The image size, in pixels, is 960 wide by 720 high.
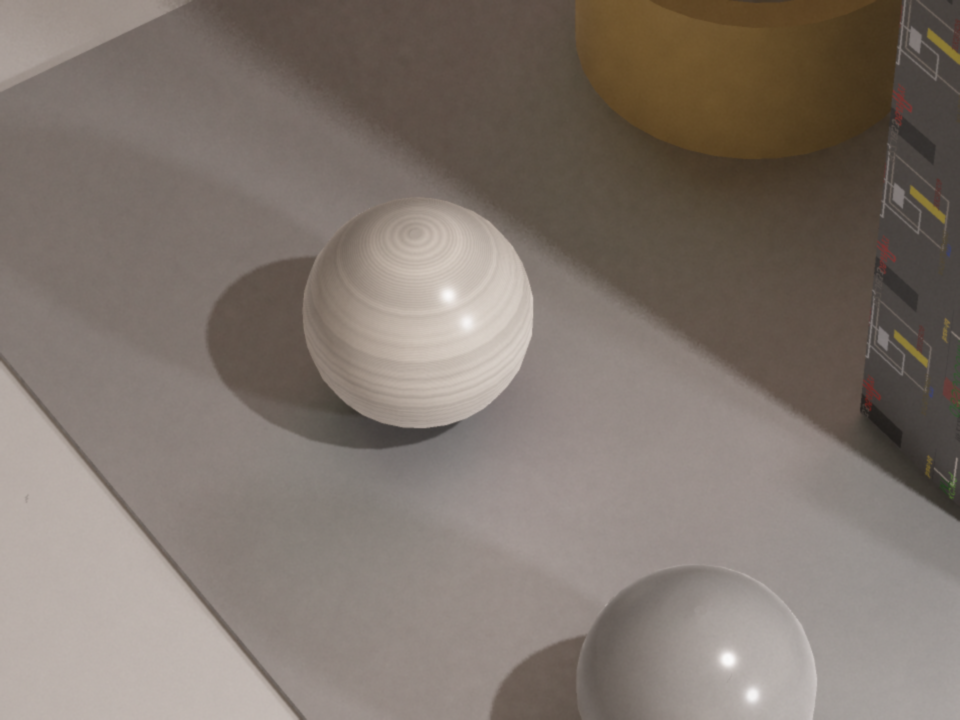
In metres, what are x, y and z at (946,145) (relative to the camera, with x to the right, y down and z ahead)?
(0.105, -0.048, 0.888)

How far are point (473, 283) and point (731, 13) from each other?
0.382 ft

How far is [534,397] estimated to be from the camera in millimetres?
986

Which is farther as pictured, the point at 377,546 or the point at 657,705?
the point at 377,546

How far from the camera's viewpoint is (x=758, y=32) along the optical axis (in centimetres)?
100.6

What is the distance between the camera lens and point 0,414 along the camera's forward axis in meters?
0.986

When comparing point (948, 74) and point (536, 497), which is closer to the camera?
point (948, 74)

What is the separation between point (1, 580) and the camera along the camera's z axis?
95.1cm

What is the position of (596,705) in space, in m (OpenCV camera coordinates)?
(0.026, 0.077, 0.879)

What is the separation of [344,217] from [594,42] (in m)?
0.083

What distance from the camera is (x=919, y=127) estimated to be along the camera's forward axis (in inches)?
35.21

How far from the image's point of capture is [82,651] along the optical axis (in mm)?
937

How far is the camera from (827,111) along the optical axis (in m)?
1.032

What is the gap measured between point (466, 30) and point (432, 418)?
6.19 inches

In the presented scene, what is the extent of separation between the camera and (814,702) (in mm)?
889

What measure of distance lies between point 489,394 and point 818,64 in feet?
0.441

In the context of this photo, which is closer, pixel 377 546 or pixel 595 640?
pixel 595 640

